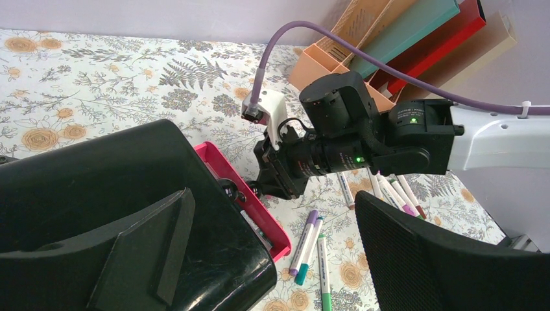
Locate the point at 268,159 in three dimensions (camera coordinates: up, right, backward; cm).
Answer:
(-0.1, -1.1, -36.4)

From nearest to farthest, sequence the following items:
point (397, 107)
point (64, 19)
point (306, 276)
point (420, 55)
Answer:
point (397, 107)
point (306, 276)
point (64, 19)
point (420, 55)

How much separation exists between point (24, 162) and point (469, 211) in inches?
32.60

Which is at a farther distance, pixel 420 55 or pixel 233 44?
pixel 233 44

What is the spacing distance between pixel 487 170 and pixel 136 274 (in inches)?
36.10

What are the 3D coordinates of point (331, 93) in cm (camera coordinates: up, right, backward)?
(6.7, 5.7, -28.8)

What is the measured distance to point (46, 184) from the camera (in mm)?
197

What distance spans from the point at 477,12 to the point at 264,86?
0.442 metres

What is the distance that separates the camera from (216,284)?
0.202 metres

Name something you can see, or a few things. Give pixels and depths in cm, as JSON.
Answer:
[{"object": "black case", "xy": [98, 188], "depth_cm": 20.8}]

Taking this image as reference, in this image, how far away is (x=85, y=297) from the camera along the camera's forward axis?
0.066 metres

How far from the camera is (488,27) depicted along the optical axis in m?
0.590

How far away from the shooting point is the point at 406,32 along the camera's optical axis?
2.026 ft

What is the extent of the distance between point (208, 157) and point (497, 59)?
0.763m

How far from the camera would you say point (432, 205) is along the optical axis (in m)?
0.641

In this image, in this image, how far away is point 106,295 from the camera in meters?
0.074

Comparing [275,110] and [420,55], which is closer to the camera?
[275,110]

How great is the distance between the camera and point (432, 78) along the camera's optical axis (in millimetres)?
635
